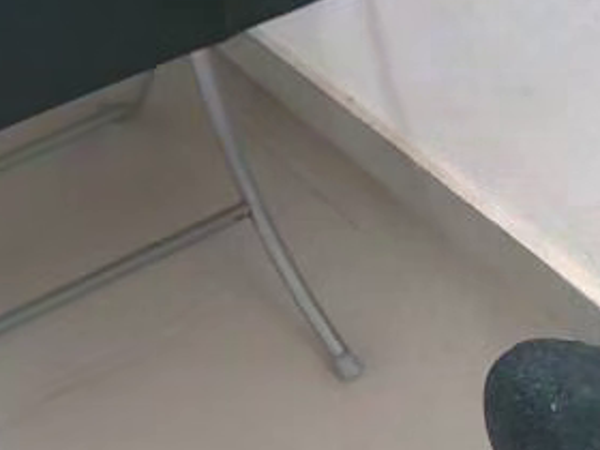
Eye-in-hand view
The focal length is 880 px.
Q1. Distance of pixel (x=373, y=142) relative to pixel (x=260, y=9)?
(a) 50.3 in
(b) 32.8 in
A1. (b)

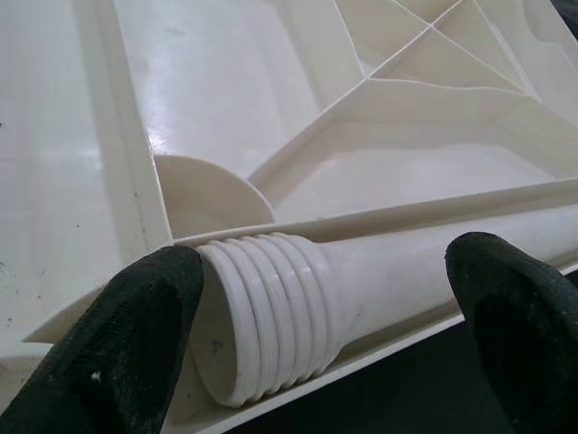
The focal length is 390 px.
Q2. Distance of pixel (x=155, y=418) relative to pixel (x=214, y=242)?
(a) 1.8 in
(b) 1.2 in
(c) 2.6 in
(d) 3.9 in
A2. (a)

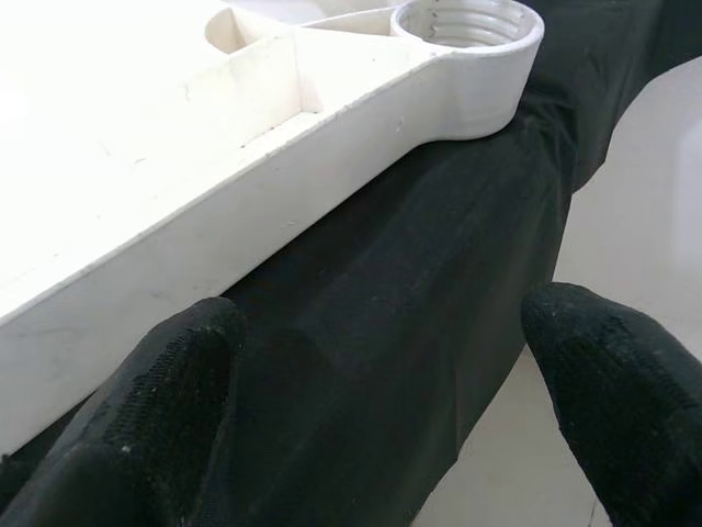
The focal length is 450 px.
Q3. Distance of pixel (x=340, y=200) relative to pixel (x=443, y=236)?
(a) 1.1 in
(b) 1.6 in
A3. (b)

